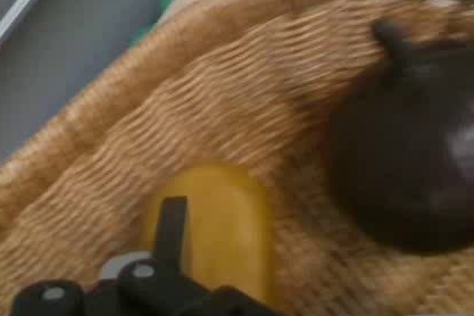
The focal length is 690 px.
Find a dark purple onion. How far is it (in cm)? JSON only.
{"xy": [438, 147], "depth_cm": 22.2}
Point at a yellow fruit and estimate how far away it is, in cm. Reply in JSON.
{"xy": [217, 238], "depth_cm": 22.9}
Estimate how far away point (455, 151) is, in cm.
22.0
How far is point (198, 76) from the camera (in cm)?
27.2
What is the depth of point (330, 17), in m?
0.27
